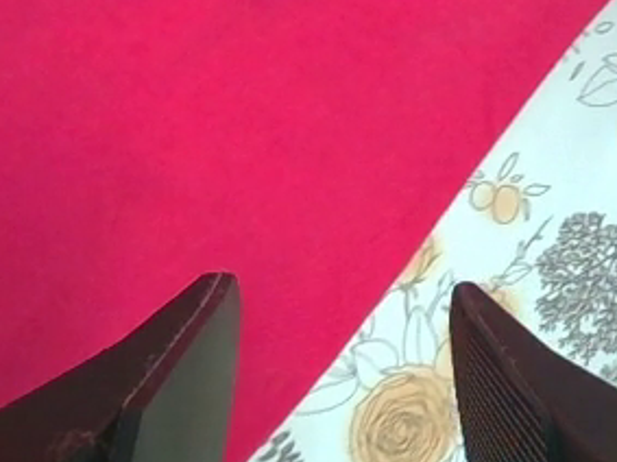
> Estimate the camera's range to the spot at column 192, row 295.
134 millimeters
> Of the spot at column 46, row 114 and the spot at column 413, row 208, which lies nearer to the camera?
the spot at column 46, row 114
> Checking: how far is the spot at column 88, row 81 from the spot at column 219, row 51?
36 millimeters
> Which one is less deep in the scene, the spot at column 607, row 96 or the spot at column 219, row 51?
the spot at column 219, row 51
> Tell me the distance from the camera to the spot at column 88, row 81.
218 millimeters
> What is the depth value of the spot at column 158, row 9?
222 millimeters
